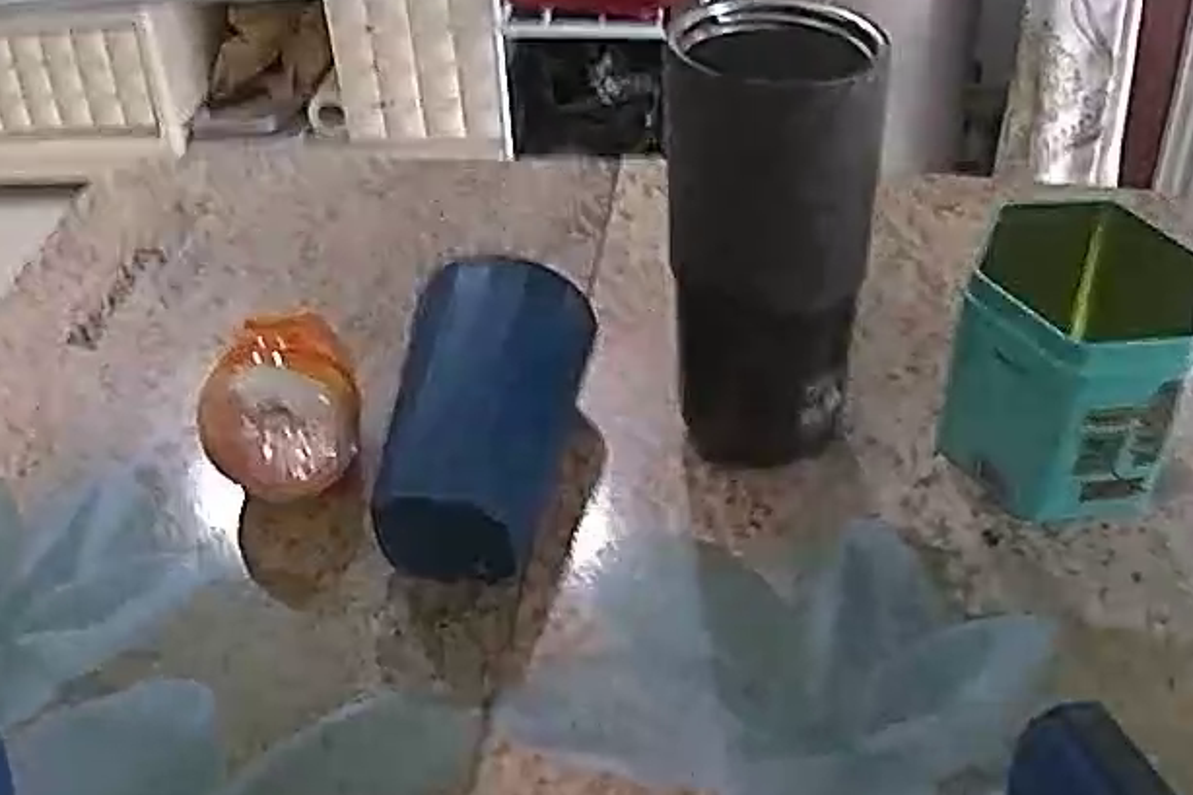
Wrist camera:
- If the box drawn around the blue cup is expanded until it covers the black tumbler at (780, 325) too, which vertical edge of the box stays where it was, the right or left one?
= left
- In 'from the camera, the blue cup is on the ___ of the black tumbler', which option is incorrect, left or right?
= right
